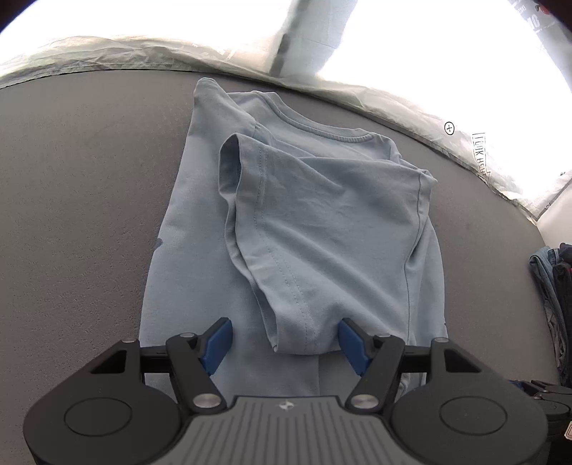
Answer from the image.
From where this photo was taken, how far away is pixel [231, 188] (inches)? 7.6 in.
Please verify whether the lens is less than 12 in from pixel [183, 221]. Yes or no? Yes.
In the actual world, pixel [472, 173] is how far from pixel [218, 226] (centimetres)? 59.0 cm.
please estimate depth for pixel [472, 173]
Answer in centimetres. 48.1 cm.
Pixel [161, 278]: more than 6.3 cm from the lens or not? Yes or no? Yes.
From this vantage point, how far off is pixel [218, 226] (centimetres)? 18.4 cm.
